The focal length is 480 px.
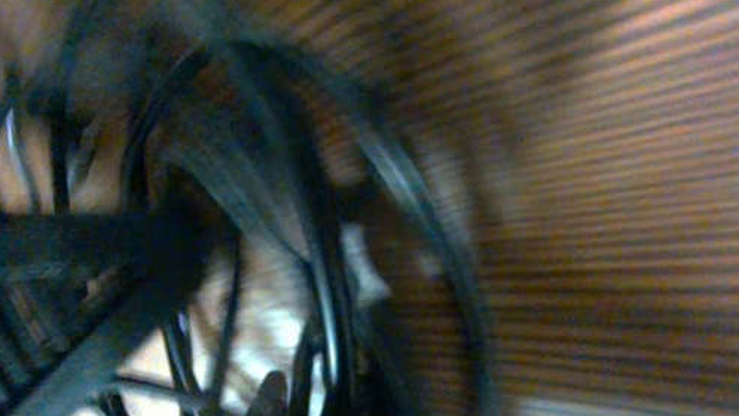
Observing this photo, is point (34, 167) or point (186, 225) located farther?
point (34, 167)

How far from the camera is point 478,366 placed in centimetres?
9.7

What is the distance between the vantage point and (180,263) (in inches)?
4.68

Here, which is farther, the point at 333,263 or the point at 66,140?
the point at 66,140

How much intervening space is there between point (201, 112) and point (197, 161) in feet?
0.04

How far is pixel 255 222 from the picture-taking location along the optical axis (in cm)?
11.0

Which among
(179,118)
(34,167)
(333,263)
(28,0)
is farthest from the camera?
(34,167)

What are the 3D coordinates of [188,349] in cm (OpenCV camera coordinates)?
(-5.4, 4.2, 13.9)

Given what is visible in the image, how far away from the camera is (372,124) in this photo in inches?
3.67

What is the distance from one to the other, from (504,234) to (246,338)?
7.2cm

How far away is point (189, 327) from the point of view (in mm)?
136

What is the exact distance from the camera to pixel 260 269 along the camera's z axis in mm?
114

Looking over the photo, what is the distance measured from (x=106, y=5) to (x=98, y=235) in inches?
2.28

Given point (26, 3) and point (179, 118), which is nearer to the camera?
point (179, 118)

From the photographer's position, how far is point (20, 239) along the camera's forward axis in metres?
0.10

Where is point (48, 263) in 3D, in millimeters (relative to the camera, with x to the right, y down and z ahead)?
(-71, 12, 101)

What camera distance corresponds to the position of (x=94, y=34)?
4.80 inches

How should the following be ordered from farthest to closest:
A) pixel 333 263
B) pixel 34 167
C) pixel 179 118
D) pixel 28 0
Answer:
pixel 34 167 > pixel 28 0 > pixel 179 118 > pixel 333 263

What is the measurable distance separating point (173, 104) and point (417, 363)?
83 mm

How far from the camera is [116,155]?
0.13 m

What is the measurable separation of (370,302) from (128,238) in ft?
0.19

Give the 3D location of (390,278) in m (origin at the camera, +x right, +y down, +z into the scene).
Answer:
(0.004, 0.015, 0.099)

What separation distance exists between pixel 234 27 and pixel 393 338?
7.4 centimetres
